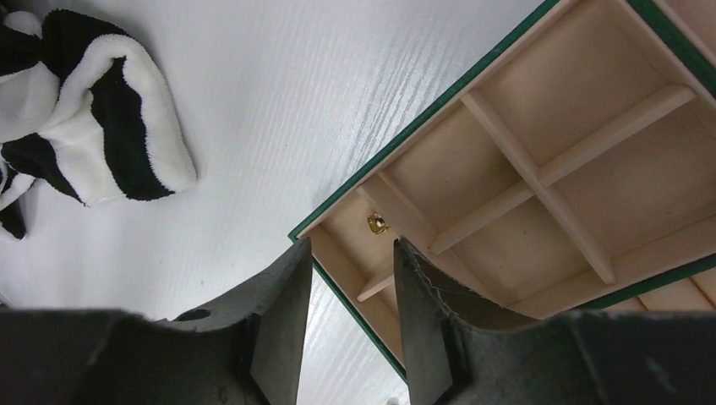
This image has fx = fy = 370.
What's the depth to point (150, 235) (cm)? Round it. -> 27 cm
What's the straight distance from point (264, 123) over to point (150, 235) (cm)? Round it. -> 15 cm
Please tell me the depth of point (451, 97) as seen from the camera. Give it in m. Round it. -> 0.12 m
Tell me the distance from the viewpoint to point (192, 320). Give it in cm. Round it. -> 7 cm
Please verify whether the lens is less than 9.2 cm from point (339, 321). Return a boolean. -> false
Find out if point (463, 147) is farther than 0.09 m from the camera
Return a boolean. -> true
